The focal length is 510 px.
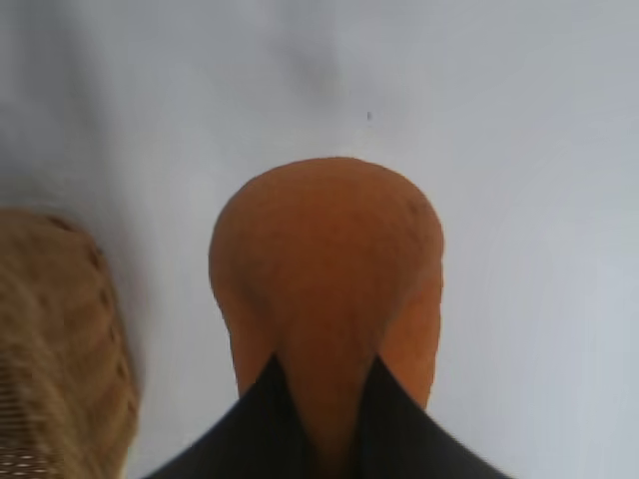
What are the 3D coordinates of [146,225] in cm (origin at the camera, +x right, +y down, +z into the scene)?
(-9.4, -0.2, 27.3)

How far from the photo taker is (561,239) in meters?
0.237

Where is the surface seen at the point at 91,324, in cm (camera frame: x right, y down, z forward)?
(-10.9, 4.6, 24.3)

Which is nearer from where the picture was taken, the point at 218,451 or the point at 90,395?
the point at 218,451

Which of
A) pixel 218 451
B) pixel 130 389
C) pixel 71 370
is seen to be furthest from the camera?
pixel 130 389

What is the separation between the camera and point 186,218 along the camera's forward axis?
0.879ft

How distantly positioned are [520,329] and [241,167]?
159mm

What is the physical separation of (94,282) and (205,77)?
0.378 feet

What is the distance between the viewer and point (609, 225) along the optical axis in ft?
0.761

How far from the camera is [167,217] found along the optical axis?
27.0cm

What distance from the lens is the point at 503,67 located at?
224 millimetres

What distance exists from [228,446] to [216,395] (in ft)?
0.762

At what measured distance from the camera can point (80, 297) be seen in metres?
0.237

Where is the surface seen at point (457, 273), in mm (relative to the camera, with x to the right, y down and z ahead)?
(66, 22, 249)

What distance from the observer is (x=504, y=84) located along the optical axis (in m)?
0.225

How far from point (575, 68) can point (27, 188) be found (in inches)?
10.92

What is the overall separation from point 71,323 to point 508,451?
0.722ft

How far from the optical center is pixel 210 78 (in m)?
0.247

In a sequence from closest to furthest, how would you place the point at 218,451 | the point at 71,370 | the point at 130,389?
the point at 218,451 → the point at 71,370 → the point at 130,389

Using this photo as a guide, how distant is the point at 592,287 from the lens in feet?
0.787

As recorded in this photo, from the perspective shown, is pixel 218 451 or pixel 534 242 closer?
pixel 218 451

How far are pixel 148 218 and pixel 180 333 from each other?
0.219 ft
